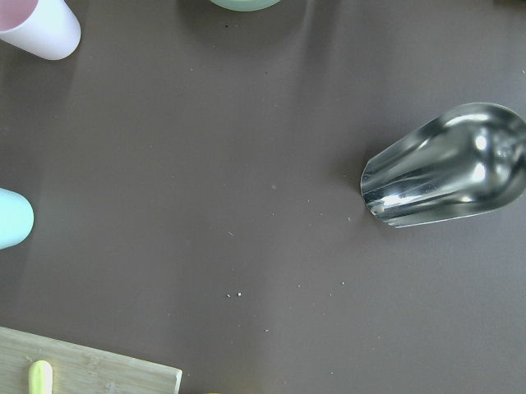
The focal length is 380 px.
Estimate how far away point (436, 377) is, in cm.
36.1
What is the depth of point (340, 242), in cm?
37.5
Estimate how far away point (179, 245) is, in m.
0.39
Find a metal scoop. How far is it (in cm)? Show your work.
Location: (448, 163)
Endpoints: (436, 118), (453, 218)
Span in pixels = √((453 − 436)² + (218 − 118)²) = 101 px
Real span ≈ 9.4 cm
Distance from the camera = focal length × real span / span in pixels = 380 × 9.4 / 101 = 35.4 cm
